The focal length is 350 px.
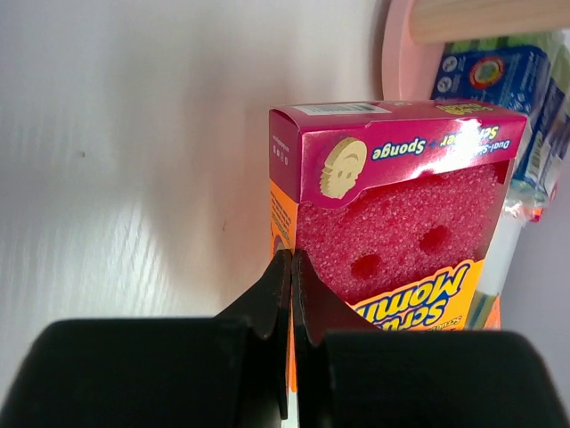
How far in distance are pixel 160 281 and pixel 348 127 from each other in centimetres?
13.3

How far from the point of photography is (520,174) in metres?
0.300

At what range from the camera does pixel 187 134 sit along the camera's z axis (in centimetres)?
18.0

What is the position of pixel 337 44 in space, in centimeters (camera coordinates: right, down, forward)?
(3.2, -11.6, 23.6)

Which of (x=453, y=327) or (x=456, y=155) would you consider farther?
(x=456, y=155)

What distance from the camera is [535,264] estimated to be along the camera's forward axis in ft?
2.399

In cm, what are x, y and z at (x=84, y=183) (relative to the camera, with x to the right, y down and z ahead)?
(-9.1, -1.4, 15.3)

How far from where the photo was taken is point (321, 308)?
0.275ft

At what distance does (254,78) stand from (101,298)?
5.61 inches

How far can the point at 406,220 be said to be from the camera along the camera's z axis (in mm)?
150

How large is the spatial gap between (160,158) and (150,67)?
0.139ft

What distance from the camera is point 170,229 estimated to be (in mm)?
186

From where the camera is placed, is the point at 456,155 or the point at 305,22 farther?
the point at 305,22

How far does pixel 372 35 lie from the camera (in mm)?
259

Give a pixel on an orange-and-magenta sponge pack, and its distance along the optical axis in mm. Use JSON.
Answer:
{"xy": [396, 214], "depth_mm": 147}

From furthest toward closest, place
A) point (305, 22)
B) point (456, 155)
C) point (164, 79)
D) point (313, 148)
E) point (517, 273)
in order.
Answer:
point (517, 273)
point (305, 22)
point (164, 79)
point (456, 155)
point (313, 148)

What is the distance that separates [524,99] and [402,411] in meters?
0.283

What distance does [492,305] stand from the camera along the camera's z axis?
0.536 metres
